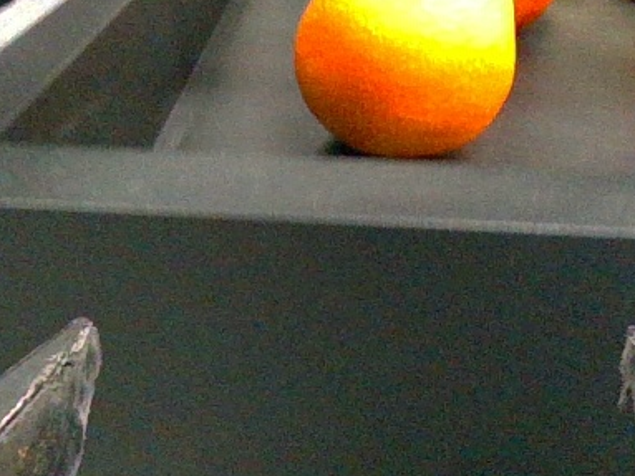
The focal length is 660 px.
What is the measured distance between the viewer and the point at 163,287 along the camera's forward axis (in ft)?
0.521

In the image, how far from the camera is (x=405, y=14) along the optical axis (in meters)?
0.231

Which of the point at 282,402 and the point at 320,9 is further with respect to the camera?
the point at 320,9

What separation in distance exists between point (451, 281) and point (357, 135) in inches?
4.71

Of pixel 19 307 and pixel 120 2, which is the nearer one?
pixel 19 307

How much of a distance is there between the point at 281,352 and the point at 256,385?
13 mm

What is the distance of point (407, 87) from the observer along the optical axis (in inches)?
9.37

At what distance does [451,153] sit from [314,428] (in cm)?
14.8

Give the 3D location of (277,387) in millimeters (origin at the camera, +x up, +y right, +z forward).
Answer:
(-39, -11, 175)

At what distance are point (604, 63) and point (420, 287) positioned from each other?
31.5cm

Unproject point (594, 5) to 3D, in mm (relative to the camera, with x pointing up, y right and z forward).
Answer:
(181, 215, 509)

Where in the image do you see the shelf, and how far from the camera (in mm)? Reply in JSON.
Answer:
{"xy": [350, 282], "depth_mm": 158}

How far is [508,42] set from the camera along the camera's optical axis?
248 mm

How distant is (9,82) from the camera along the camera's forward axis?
0.654 ft

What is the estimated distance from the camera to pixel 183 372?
0.173 metres

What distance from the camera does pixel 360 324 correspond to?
16.4 centimetres

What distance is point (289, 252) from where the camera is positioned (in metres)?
0.154
